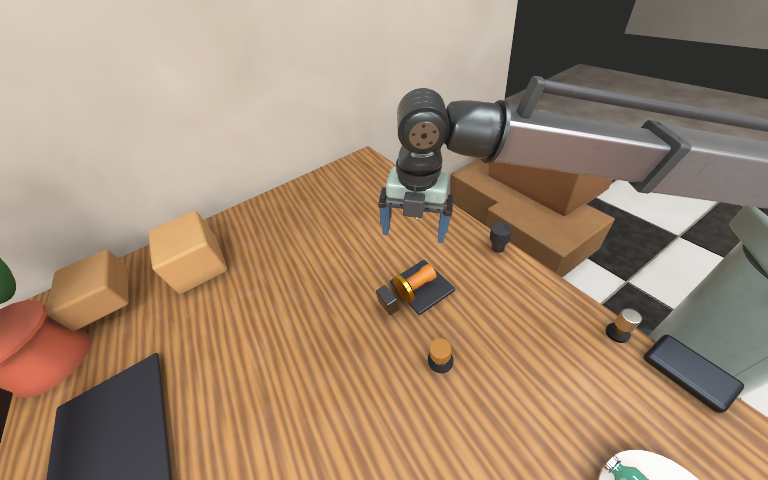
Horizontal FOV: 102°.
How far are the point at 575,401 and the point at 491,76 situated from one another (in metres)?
1.610

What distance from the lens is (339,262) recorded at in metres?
0.926

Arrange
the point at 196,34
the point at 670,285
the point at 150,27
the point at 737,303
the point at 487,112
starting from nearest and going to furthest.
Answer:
the point at 487,112
the point at 737,303
the point at 150,27
the point at 196,34
the point at 670,285

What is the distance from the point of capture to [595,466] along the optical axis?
52.2cm

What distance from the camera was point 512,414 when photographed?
0.591m

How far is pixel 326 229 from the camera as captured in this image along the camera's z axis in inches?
40.87

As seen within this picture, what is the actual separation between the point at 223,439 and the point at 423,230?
0.713 m

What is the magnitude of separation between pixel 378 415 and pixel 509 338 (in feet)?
1.077

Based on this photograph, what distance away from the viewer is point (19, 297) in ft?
3.409

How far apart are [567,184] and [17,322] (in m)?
1.899

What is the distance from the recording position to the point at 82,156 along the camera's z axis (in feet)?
3.056

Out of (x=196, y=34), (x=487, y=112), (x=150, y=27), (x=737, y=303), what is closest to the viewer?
(x=487, y=112)

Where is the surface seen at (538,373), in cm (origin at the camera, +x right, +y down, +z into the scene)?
(31.7, 27.3, 63.6)

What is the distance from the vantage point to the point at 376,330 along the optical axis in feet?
2.472

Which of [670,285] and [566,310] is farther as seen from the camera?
[670,285]

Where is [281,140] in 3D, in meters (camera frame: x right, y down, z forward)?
(-0.407, -0.395, 1.233)

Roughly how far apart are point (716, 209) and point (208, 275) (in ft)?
8.831

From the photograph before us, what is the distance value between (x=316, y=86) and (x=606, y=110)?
2.894 m

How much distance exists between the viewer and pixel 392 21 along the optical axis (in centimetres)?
121.7

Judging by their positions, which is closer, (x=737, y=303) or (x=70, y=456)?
(x=70, y=456)

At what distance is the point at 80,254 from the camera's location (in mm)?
1068

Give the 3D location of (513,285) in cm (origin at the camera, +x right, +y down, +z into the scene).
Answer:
(32.9, 11.6, 78.9)

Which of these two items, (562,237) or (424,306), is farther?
(562,237)
